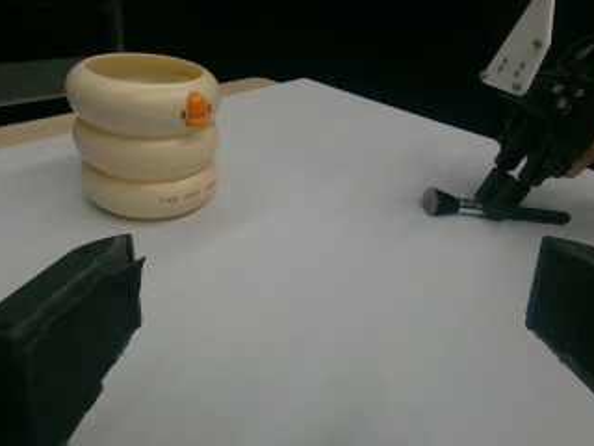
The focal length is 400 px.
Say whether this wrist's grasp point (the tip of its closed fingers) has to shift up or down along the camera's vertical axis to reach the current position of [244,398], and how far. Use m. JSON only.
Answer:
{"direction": "down", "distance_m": 0.078}

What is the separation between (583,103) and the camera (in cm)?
30.5

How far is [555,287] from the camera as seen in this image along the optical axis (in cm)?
8.1

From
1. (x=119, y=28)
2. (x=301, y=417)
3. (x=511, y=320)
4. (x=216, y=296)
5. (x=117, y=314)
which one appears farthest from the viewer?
(x=119, y=28)

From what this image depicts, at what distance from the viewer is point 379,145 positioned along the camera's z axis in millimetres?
493

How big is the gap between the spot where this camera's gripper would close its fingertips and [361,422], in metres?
0.124

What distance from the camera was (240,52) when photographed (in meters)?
1.516

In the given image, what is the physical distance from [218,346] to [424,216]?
230mm

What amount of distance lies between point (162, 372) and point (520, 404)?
0.191 m

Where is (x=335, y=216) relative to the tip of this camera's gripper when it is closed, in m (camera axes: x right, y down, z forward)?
(0.023, -0.013, 0.232)

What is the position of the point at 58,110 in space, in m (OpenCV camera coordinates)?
(-1.128, -0.532, 1.893)

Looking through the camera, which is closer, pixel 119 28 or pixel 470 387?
pixel 470 387

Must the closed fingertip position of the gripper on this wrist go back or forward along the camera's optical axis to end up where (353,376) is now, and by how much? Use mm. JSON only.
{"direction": "forward", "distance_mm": 103}

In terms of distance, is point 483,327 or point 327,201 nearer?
point 483,327

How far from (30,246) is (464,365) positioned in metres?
0.281

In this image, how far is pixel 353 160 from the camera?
1.468 feet

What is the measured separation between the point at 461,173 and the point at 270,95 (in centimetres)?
29.1

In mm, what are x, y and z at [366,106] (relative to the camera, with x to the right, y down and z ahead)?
(106, -177, 615)

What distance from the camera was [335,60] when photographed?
3.387ft

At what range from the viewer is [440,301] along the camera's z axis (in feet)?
0.909

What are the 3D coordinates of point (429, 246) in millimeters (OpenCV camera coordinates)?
(109, 19, 330)

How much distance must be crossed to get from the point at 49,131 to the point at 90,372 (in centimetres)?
46.2

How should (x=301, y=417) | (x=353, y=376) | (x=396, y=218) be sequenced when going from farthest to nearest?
(x=396, y=218) → (x=353, y=376) → (x=301, y=417)

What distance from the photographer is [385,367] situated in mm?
224

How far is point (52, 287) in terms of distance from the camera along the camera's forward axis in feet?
0.211

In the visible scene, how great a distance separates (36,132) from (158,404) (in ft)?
1.246

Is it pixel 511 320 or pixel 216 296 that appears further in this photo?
pixel 511 320
